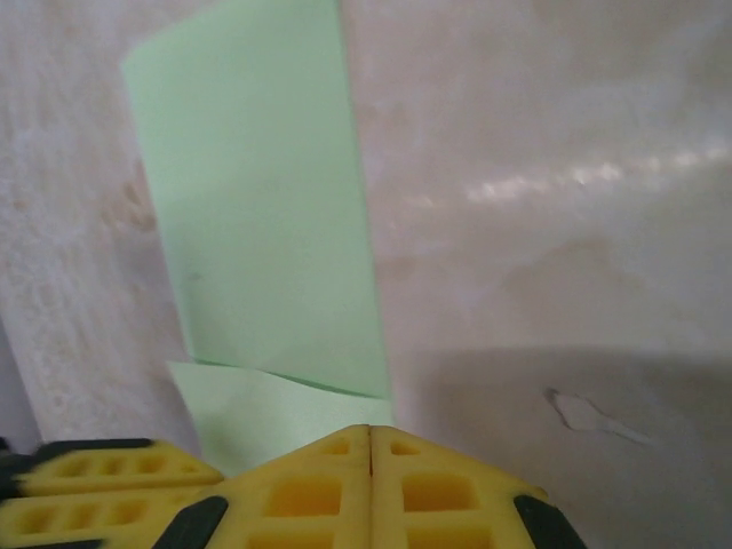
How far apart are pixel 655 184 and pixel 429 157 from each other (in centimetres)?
3.7

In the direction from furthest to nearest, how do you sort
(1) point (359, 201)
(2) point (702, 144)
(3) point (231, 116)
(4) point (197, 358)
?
(4) point (197, 358), (3) point (231, 116), (1) point (359, 201), (2) point (702, 144)

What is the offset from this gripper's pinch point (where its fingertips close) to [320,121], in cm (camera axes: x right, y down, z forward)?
(-1.1, -7.0, 0.6)

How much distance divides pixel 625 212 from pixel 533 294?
0.064 ft

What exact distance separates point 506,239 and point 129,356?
22.4cm

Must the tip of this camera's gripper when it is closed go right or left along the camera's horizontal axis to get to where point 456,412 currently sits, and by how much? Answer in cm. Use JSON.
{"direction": "right", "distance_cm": 1.9}

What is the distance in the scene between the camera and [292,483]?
0.232 feet

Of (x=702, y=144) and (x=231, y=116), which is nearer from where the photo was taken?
(x=702, y=144)

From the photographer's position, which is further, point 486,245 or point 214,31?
point 214,31

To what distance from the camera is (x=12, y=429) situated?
58.6cm

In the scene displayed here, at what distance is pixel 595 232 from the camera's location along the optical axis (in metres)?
0.067

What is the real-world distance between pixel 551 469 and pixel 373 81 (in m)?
0.081

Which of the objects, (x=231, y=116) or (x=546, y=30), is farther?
(x=231, y=116)

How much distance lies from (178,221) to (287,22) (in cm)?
8.5

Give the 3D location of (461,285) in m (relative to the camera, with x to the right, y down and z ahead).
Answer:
(0.018, 0.001, 0.086)

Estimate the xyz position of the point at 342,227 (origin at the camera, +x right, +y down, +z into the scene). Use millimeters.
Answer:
(-5, -12, 103)

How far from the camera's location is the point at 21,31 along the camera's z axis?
219mm

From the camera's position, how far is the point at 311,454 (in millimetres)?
77

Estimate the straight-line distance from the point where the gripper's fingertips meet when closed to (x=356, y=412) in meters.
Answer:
0.025

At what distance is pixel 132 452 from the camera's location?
0.156 meters

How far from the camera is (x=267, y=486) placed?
0.223ft

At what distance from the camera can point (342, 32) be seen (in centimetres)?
8.9

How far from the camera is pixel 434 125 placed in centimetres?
8.1

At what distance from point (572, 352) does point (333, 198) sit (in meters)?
0.059

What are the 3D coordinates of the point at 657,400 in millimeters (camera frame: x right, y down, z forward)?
(44, 18, 68)

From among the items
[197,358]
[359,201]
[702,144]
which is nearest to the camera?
[702,144]

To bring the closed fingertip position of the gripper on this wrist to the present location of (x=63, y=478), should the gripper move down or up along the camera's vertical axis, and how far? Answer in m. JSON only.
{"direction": "down", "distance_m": 0.028}
